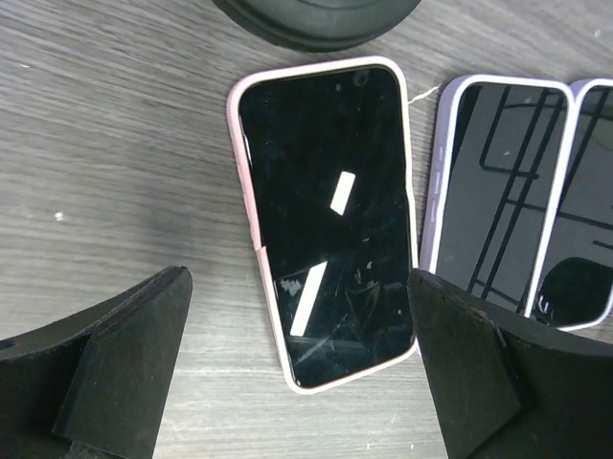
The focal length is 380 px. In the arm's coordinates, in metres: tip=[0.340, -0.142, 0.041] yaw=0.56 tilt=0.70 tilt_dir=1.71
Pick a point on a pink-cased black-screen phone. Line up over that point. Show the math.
Pink-cased black-screen phone: at (326, 211)
Where the gripper would land: (285, 263)
Offset right in the picture ≈ 0.017 m
Offset up in the picture ≈ 0.022 m
Picture right, in the arm's axes = (cos(yaw), sin(yaw)) = (cos(0.56), sin(0.56)) = (0.847, 0.531)
Picture up, in the arm's axes = (-sin(yaw), cos(yaw)) = (-0.531, 0.847)
Move = offset right × picture right + offset up × picture up = 0.017 × (0.847, 0.531) + 0.022 × (-0.531, 0.847) = (0.003, 0.028) m
Target = tip + move = (0.340, -0.142) + (0.003, 0.028) = (0.343, -0.114) m
Length of the move = √(0.003² + 0.028²) = 0.028 m
Lined up already (within 0.02 m)? 0.028 ≥ 0.02, so no
